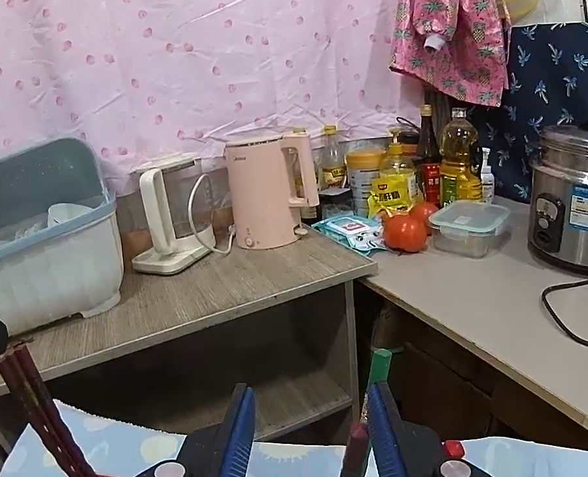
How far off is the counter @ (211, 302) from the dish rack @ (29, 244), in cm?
32.7

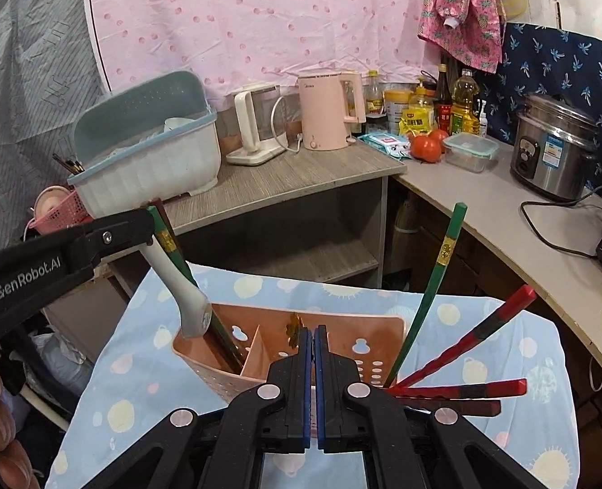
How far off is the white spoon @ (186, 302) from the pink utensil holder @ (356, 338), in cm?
14.1

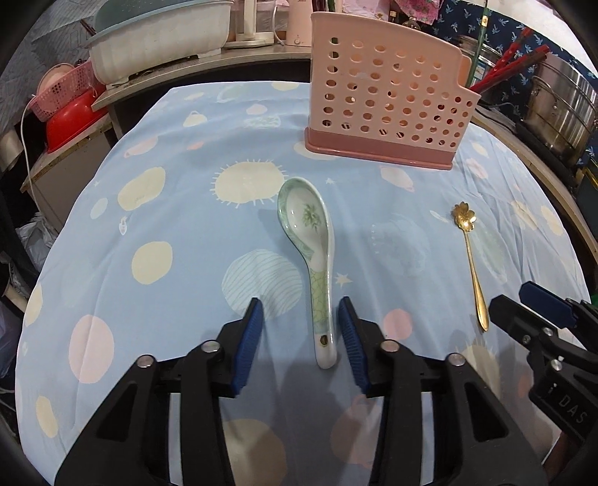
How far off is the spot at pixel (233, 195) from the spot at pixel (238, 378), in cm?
14.5

